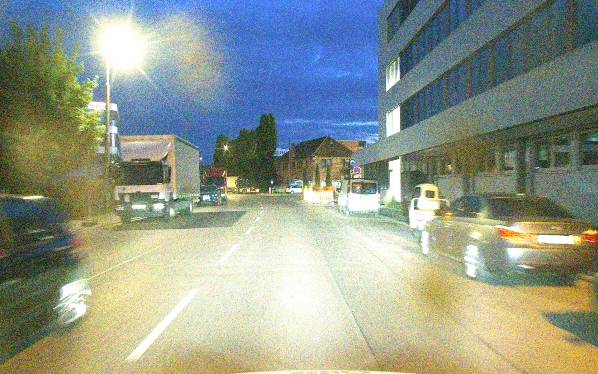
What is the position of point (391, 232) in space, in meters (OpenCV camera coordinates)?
(3.14, 1.67, 18.10)

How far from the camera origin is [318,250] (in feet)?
41.9

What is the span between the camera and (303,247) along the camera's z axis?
1315 cm

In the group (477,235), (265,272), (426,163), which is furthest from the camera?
(426,163)

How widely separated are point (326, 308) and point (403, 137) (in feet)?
94.6

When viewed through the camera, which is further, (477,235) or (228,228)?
(228,228)

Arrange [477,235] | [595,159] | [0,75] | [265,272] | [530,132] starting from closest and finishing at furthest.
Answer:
[477,235], [265,272], [595,159], [530,132], [0,75]

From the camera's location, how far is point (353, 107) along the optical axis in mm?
38755

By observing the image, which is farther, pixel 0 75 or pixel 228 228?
pixel 0 75

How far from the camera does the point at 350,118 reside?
3877 centimetres

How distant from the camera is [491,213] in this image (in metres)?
8.48

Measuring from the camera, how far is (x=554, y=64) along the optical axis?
599 inches

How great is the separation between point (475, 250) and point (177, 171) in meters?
18.0

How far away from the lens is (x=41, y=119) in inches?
942

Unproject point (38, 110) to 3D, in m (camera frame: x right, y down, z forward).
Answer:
(-12.43, -3.29, 23.52)

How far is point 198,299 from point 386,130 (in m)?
34.2

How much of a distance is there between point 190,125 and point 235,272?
56.0 m

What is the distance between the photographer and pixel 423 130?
96.7 feet

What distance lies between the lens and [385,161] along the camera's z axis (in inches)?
1616

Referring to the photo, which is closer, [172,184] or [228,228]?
[228,228]

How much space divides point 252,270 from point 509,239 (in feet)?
14.8

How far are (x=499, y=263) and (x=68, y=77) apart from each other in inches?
968

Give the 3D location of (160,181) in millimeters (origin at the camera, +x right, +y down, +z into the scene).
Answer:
(-6361, -101, 22256)
